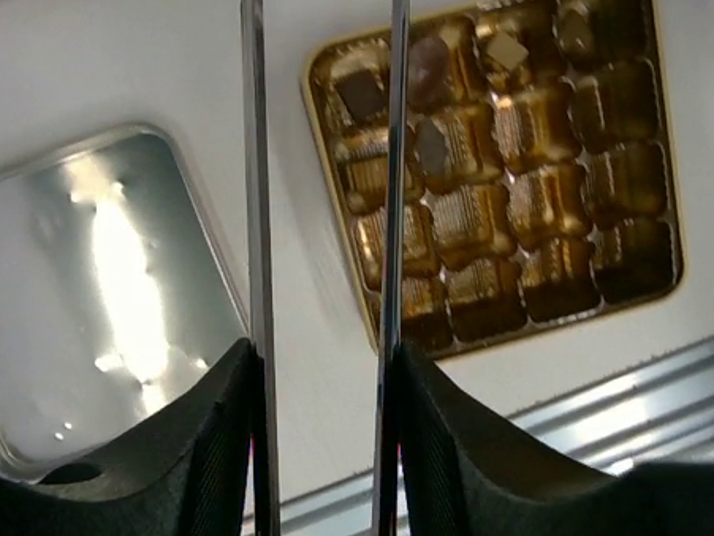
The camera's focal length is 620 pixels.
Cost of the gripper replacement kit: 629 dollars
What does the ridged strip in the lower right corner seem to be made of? Silvery metal
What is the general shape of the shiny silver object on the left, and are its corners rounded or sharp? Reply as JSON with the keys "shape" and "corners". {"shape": "rectangular", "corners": "rounded"}
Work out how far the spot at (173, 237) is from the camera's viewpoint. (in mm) 371 mm
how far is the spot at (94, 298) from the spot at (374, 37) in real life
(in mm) 225 mm
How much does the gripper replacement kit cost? 629 dollars
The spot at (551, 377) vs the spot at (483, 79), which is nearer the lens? The spot at (483, 79)
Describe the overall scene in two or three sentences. Two long, thin gripper fingers reach over a white surface. On one side is a shiny silver rectangular object with rounded corners reflecting a bright light, and on the other is a gold compartment tray holding a few small pieces, with most compartments empty. A strip of ridged silvery metal runs along the lower right.
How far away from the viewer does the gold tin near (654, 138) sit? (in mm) 333 mm
